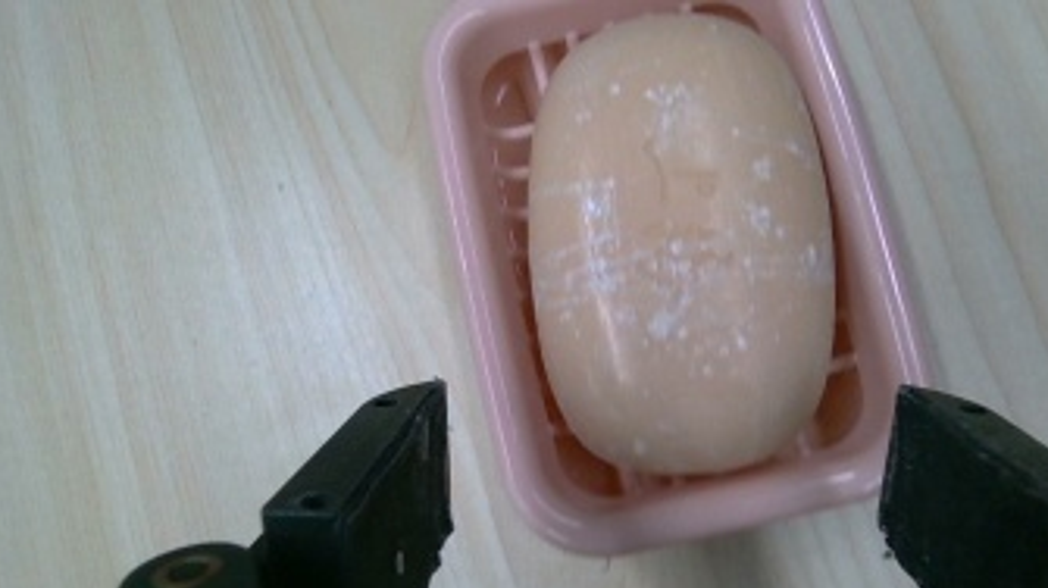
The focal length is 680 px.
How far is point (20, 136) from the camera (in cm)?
18.3
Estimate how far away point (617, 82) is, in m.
0.129
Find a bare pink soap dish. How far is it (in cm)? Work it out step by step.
Pixel: (602, 508)
Edges: (465, 293), (885, 206)
Size in pixels = sqrt((885 - 465)^2 + (293 - 206)^2) = 429 px
Real size ≈ 8.5 cm
Distance = focal length * real size / size in pixels = 680 * 8.5 / 429 = 13.5 cm
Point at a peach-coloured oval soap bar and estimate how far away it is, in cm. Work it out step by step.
Pixel: (680, 217)
Edges: (530, 243), (830, 243)
Size in pixels = 830 - 530 = 300 px
Real size ≈ 5.7 cm
Distance = focal length * real size / size in pixels = 680 * 5.7 / 300 = 12.9 cm
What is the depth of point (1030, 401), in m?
0.160
